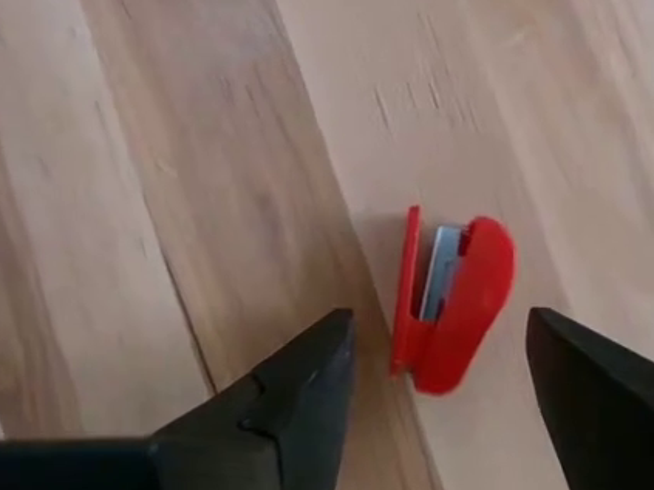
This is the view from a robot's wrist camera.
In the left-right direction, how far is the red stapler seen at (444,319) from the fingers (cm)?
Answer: 0.2 left
